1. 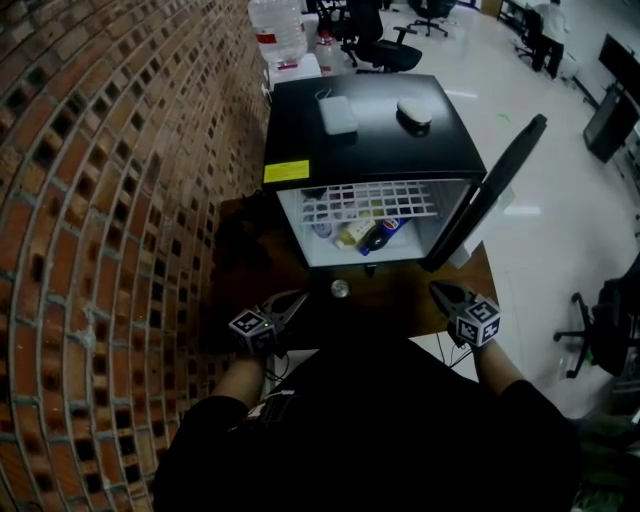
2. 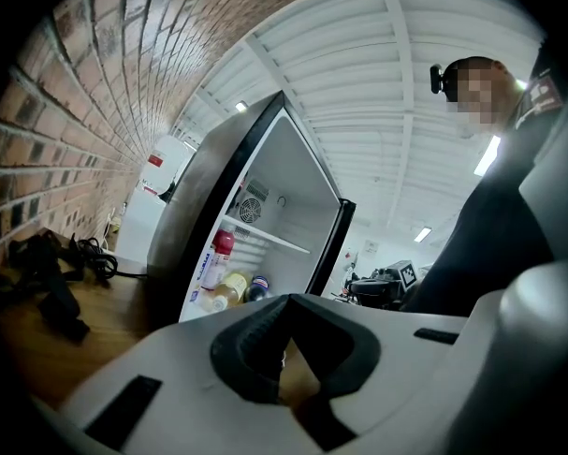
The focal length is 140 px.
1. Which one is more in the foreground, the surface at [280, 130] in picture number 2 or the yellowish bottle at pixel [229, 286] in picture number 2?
surface at [280, 130] in picture number 2
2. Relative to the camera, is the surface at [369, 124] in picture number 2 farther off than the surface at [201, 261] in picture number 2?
yes
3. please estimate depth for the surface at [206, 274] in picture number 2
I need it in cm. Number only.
32.5
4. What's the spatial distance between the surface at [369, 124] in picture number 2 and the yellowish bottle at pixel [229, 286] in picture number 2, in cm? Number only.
243.9
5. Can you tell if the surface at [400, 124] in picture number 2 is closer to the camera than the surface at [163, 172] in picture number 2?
no
